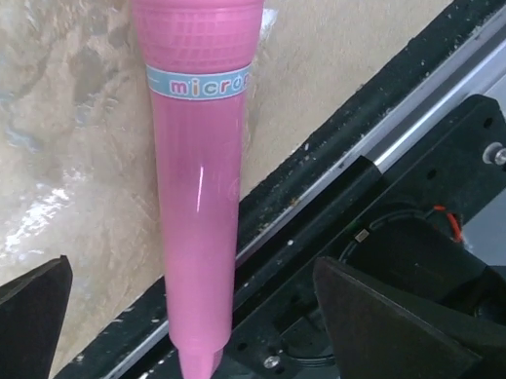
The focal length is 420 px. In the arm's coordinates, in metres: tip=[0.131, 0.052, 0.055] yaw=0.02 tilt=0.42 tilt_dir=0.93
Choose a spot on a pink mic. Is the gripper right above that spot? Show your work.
Pink mic: at (198, 148)
Where the gripper would land: (175, 228)
Error right in the picture ≈ 0.008 m
Error up in the picture ≈ 0.037 m
Picture right, in the arm's axes = (cos(yaw), sin(yaw)) = (cos(0.02), sin(0.02)) = (1.000, 0.020)
Picture up, in the arm's axes = (-sin(yaw), cos(yaw)) = (-0.020, 1.000)
Move = error right * picture right + error up * picture up = 0.008 * (1.000, 0.020) + 0.037 * (-0.020, 1.000) = (0.007, 0.037) m
New position = tip + move = (0.131, 0.052) + (0.007, 0.037) = (0.138, 0.089) m
Distance to move = sqrt(0.007^2 + 0.037^2) = 0.038 m
Lined up (within 0.02 m)? 0.038 >= 0.02, so no
